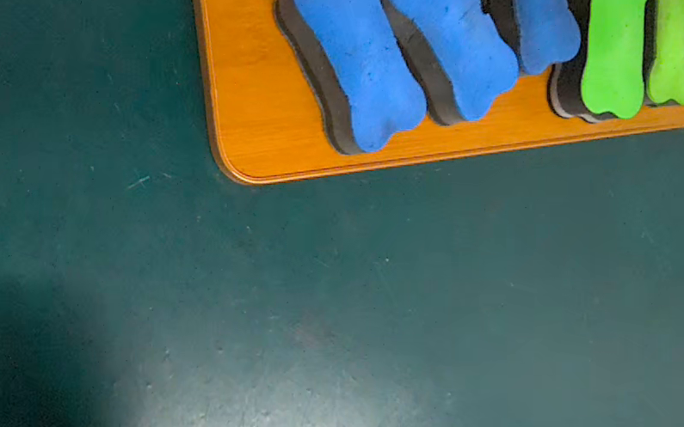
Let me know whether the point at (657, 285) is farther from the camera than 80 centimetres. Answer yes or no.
No.
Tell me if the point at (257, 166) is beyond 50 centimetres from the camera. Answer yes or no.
No.
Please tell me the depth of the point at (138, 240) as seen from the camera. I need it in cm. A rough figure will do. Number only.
22
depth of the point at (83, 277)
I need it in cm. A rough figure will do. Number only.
21
